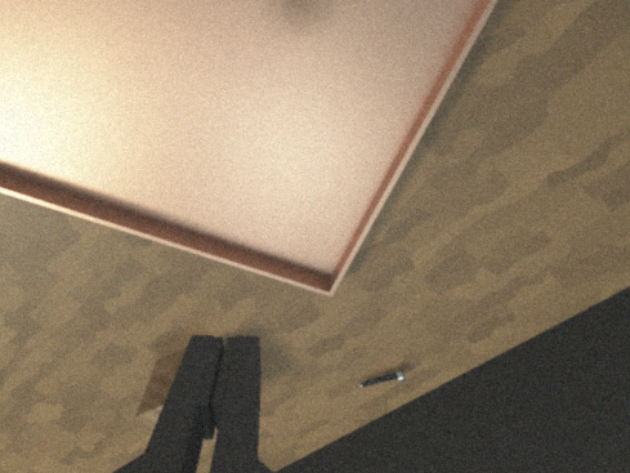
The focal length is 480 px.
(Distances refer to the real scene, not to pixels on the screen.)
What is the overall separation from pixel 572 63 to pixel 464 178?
2.31 inches

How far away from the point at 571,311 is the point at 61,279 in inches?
10.56

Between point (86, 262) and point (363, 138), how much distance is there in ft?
0.502

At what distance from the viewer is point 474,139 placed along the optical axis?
20.1 centimetres

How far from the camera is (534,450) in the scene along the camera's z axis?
490 mm

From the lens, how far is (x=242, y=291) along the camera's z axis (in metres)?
0.254

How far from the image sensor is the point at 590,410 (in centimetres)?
47.4

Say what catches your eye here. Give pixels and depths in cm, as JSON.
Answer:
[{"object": "bolt", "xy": [384, 378], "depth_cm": 28.3}, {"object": "tray", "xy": [222, 114], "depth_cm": 19.5}]

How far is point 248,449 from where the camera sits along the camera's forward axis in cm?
8.5

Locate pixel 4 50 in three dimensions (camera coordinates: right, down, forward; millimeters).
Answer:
(-117, -70, 184)

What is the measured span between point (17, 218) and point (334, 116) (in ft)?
0.522

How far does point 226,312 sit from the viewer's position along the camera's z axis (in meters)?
0.263

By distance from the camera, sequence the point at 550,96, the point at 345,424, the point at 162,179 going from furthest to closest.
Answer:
the point at 345,424
the point at 162,179
the point at 550,96

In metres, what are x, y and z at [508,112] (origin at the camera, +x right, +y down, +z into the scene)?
(0.078, -0.050, 0.194)

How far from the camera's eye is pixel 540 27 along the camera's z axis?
0.175 meters

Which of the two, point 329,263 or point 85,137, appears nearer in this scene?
point 85,137

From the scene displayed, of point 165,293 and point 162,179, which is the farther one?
point 165,293

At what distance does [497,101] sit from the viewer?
0.627ft
